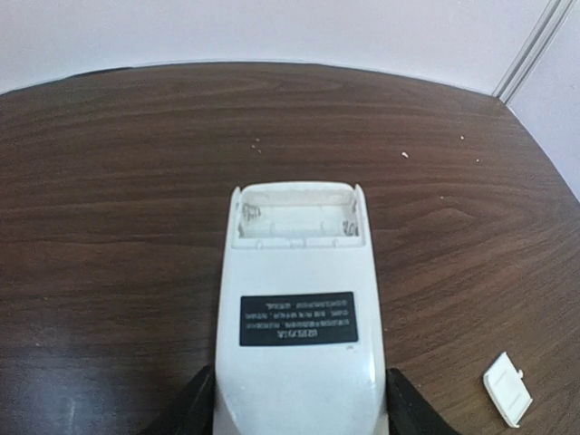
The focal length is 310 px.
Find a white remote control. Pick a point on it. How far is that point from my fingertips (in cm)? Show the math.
Where the fingertips would meet: pixel (301, 384), depth ≈ 9.3 cm
White remote control: pixel (297, 308), depth ≈ 9.4 cm
Ahead = object depth − fingertip depth = 9.4 − 9.3 = 0.1 cm
Right of the fingertips ≈ -0.1 cm
Down from the fingertips ≈ -2.7 cm
Straight-line distance = √(ahead² + right² + down²) = √(0.1² + (-0.1)² + (-2.7)²) = 2.7 cm
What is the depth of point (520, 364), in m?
0.172
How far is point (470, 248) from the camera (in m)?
0.222
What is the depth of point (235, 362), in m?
0.084
